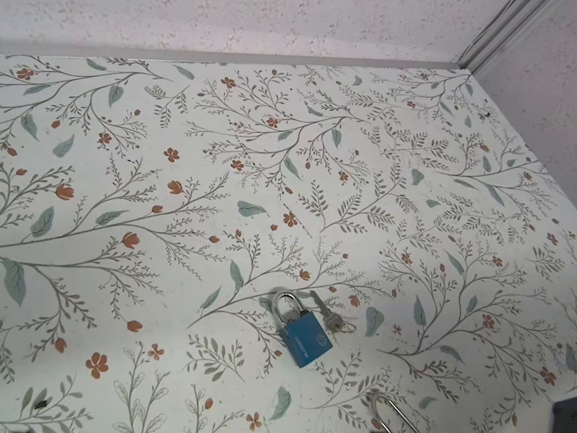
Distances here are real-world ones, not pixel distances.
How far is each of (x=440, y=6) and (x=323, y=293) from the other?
0.535 meters

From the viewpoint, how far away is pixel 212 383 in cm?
27.0

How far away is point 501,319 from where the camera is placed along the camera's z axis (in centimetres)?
46.1

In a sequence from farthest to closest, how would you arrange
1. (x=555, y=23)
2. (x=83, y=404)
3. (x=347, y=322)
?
(x=555, y=23) > (x=347, y=322) > (x=83, y=404)

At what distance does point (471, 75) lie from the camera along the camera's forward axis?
29.85 inches

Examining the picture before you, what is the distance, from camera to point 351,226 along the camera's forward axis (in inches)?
17.00

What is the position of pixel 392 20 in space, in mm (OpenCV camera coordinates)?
(154, -290, 655)

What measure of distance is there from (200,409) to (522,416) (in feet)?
1.076

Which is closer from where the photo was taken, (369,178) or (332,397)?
(332,397)

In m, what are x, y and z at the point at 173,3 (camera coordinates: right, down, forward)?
(-0.146, -0.249, 0.446)

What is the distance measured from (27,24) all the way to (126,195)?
0.242m

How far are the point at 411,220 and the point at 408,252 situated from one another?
48 millimetres

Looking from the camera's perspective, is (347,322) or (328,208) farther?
(328,208)

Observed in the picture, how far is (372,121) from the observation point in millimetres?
556

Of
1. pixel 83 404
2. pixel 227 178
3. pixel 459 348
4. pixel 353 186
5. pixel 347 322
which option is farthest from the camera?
pixel 353 186

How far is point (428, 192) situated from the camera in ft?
1.724

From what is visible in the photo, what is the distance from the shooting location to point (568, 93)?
2.369 ft

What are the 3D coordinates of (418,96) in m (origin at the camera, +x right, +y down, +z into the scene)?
(0.192, -0.173, 0.645)

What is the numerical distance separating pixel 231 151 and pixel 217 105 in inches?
2.62

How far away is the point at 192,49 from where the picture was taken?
498mm

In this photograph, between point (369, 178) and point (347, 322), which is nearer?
point (347, 322)

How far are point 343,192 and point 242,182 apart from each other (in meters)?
0.129

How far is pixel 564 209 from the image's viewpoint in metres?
0.642
